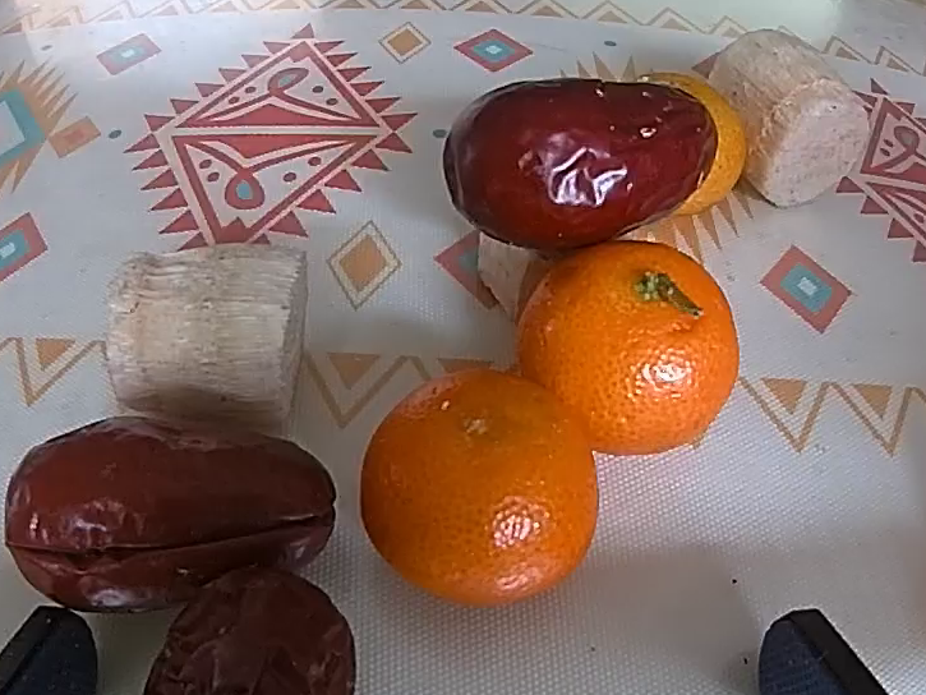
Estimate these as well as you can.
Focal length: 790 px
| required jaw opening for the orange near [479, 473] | 0.033 m. |
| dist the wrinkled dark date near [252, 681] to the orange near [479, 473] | 0.039 m. |
